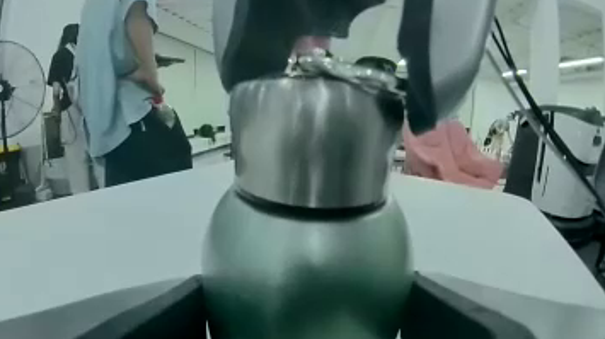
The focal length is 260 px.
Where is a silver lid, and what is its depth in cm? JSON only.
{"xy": [312, 135], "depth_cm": 6.5}
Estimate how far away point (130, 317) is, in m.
0.059
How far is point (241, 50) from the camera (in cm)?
7.9
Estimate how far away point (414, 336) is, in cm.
8.7
